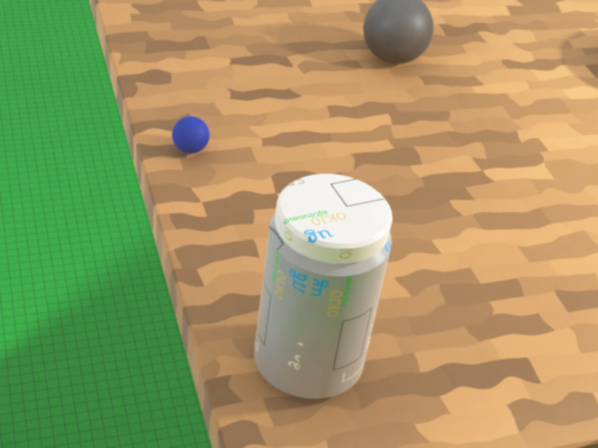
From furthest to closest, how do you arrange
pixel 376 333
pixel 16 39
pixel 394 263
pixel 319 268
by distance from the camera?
pixel 16 39 > pixel 394 263 > pixel 376 333 > pixel 319 268

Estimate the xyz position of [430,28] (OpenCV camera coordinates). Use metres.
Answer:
(0.122, -0.182, 0.920)

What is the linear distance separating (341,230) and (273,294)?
63 millimetres

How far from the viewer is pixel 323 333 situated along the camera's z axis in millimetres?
579

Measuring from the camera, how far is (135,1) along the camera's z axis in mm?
989

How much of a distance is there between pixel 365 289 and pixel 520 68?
48.5 cm

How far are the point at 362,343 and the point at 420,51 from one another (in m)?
0.406

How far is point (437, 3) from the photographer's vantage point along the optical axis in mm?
1060

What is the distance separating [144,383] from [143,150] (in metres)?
0.866

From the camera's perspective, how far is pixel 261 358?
2.035 feet

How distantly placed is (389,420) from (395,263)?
14.8 centimetres

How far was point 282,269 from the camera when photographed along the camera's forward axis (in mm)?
562

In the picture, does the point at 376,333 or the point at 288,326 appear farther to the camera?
the point at 376,333

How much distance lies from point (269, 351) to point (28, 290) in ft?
3.968

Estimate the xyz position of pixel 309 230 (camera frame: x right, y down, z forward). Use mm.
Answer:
(6, 4, 545)

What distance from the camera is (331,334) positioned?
1.902 ft

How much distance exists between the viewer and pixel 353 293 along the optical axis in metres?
0.562

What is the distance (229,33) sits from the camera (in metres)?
0.962

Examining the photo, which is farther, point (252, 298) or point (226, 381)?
point (252, 298)

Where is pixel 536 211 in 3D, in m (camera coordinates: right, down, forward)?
(0.192, -0.010, 0.799)

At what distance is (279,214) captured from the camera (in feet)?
1.822

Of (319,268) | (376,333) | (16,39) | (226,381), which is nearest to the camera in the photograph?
(319,268)

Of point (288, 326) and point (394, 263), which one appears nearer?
point (288, 326)
